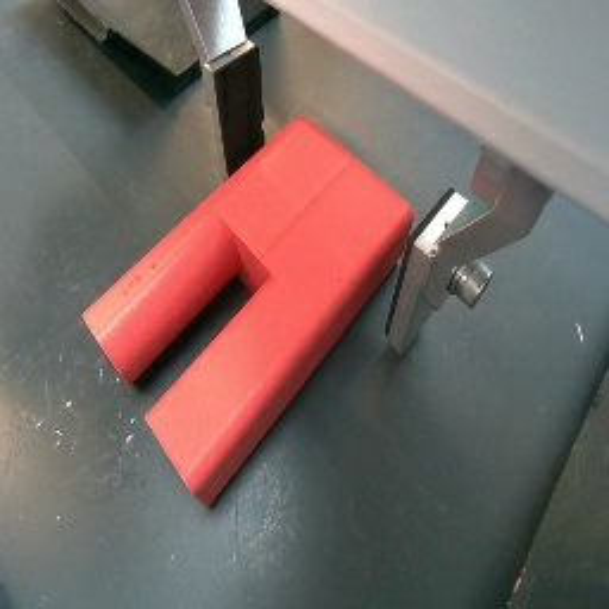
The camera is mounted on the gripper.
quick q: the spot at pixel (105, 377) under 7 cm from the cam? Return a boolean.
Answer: false
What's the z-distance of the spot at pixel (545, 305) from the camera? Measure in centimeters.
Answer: approximately 14.2 cm
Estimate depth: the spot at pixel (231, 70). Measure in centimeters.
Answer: approximately 14.7 cm
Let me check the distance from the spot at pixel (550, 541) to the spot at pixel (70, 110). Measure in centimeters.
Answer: approximately 24.0 cm
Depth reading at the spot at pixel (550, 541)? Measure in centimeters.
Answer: approximately 10.1 cm
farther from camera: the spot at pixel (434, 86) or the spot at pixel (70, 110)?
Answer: the spot at pixel (70, 110)
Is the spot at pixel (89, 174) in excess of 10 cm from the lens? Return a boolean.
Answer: true
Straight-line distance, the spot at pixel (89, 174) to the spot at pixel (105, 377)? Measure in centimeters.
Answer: approximately 8.0 cm
